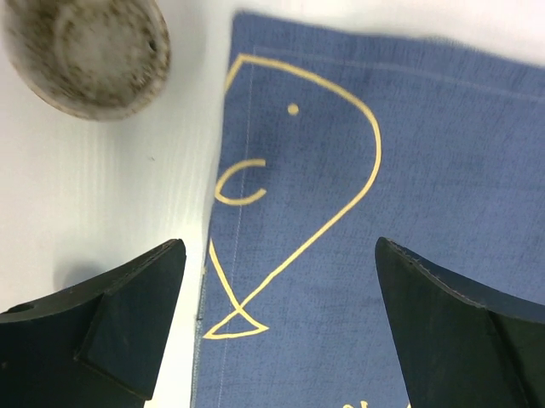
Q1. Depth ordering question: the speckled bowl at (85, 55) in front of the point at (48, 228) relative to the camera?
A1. Yes.

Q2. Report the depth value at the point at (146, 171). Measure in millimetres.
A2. 214

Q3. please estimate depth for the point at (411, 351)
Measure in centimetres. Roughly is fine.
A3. 11

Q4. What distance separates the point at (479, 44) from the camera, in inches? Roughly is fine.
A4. 9

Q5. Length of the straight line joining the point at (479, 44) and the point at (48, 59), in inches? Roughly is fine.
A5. 10

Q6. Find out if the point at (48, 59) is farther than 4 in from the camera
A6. Yes.

